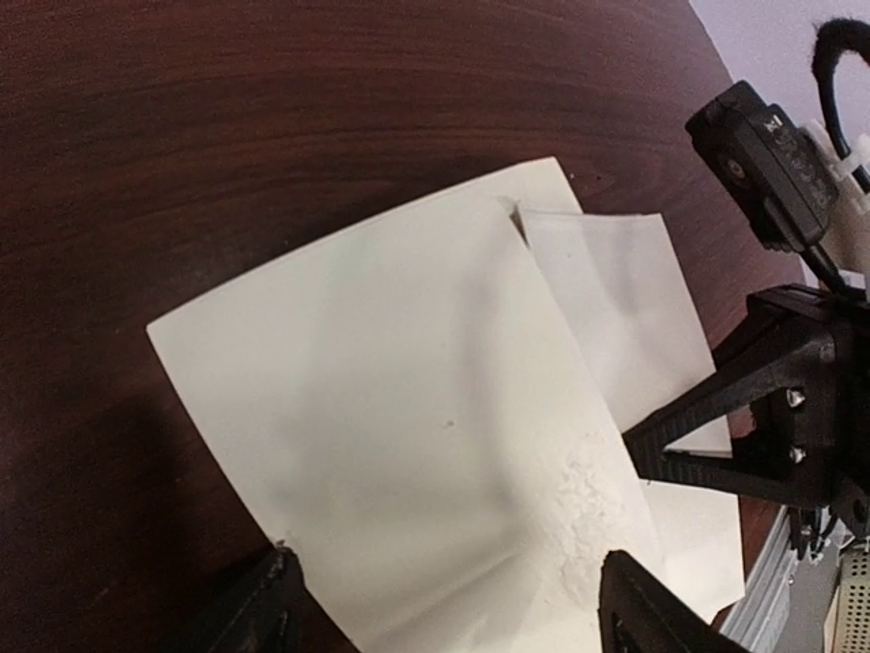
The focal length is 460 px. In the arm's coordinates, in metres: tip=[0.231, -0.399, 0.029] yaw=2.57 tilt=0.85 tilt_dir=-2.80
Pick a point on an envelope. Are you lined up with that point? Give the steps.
Envelope: pixel (394, 395)
Spot straight below the gripper: (418, 563)
Offset right in the picture ≈ -0.008 m
Offset up in the picture ≈ 0.042 m
Picture right, in the arm's axes = (cos(yaw), sin(yaw)) = (cos(2.57), sin(2.57)) = (-0.841, 0.541)
Picture up, in the arm's axes = (-sin(yaw), cos(yaw)) = (-0.541, -0.841)
Move = offset right × picture right + offset up × picture up = -0.008 × (-0.841, 0.541) + 0.042 × (-0.541, -0.841) = (-0.016, -0.040) m
Goal = tip + move = (0.231, -0.399) + (-0.016, -0.040) = (0.215, -0.439) m
Length of the move = √((-0.016)² + (-0.040)²) = 0.043 m
Lined up (within 0.02 m)? 0.043 ≥ 0.02, so no
